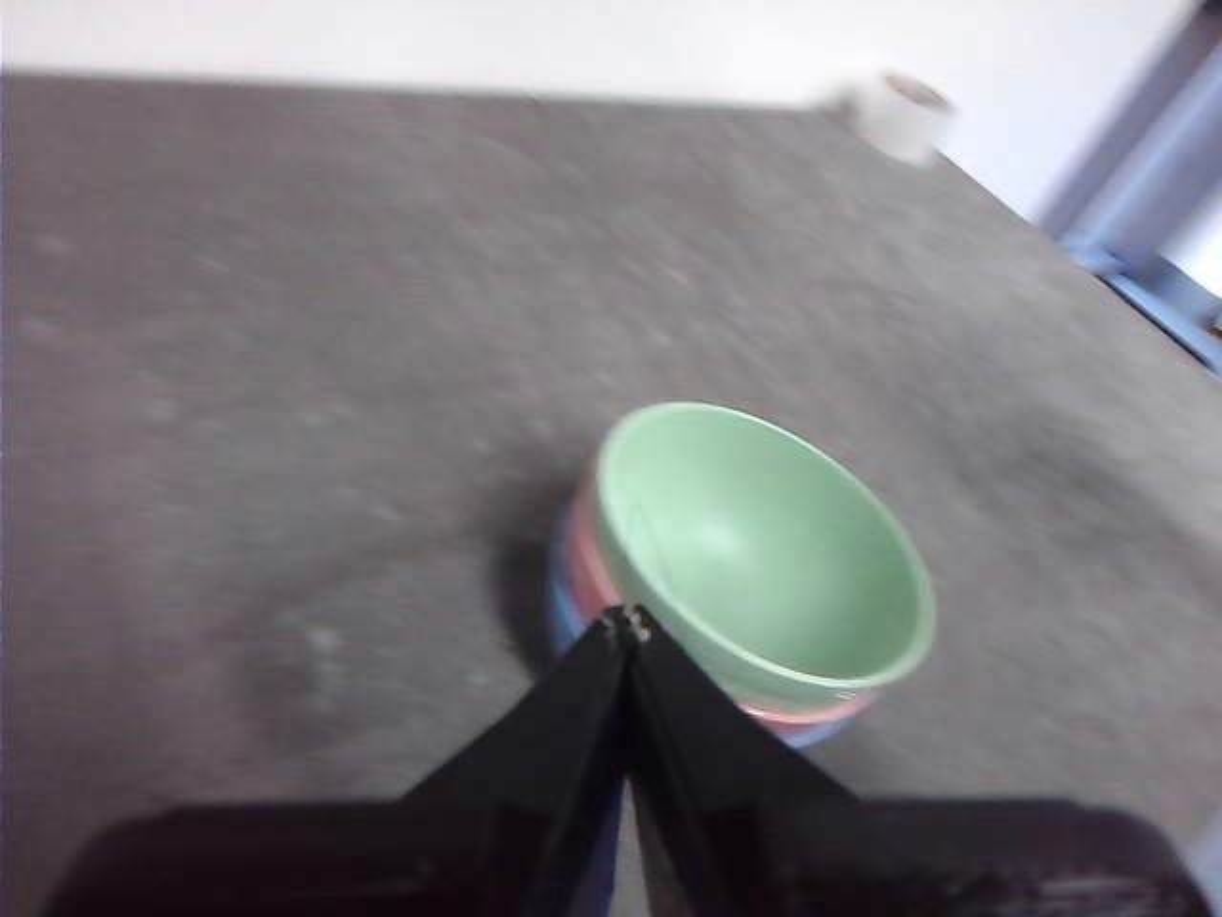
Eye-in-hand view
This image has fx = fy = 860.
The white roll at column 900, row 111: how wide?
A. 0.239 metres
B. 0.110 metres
B

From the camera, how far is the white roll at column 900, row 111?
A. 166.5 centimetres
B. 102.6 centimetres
B

